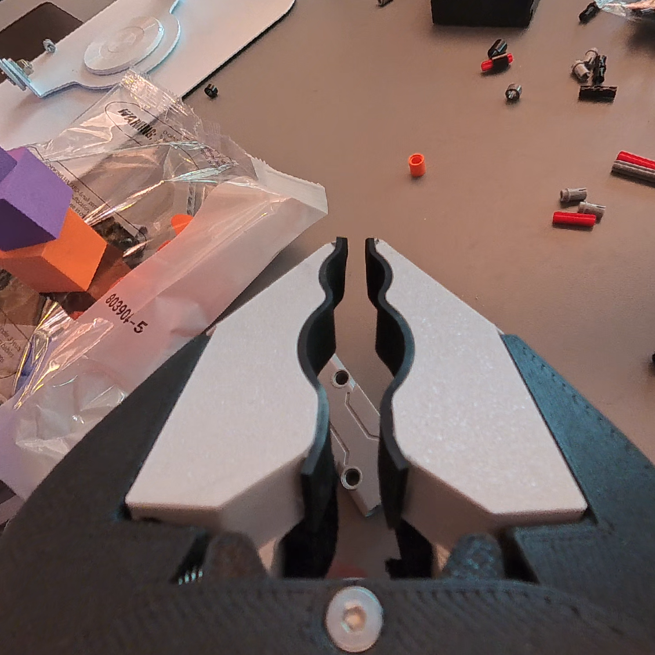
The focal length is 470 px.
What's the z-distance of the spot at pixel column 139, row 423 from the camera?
0.080 meters

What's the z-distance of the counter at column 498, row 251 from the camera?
0.190 meters

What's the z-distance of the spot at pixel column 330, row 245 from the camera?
0.125 meters

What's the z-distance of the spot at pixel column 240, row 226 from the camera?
0.188 meters

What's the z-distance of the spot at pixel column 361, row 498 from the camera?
0.160 meters

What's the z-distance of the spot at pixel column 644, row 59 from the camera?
0.210 meters

